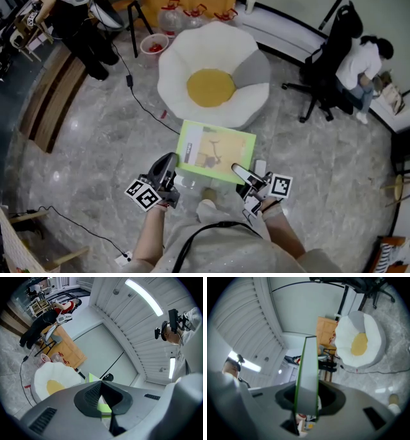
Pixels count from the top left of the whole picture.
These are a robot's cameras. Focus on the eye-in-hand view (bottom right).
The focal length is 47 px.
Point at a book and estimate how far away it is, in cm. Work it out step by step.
Pixel: (307, 372)
Edge pixels: (298, 376), (318, 376)
Span in pixels = 318 − 298 = 20 px
Actual span ≈ 3.7 cm
Distance from the camera = focal length × actual span / span in pixels = 47 × 3.7 / 20 = 8.7 cm
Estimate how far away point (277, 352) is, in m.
2.391
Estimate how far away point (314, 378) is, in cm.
8.2
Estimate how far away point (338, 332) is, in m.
0.766
